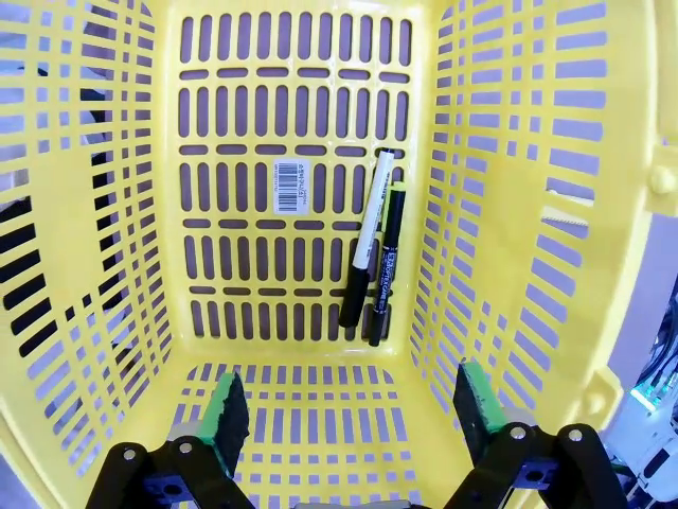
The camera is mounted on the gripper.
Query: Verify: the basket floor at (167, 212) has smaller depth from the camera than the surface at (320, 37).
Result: No
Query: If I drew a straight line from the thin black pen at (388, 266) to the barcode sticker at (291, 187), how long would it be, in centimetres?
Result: About 9.3 cm
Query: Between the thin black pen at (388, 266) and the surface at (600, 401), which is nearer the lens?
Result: The surface at (600, 401)
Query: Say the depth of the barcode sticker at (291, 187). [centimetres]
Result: About 26.6 cm
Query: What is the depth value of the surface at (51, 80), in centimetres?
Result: About 12.4 cm
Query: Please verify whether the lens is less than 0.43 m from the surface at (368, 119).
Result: Yes
